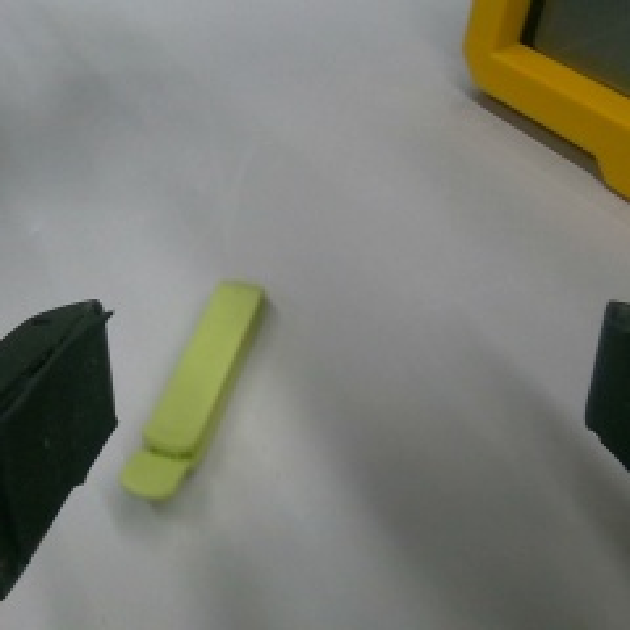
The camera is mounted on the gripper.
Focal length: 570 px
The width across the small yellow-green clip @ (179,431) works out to 0.6 in.
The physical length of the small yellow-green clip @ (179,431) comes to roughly 2.4 in.
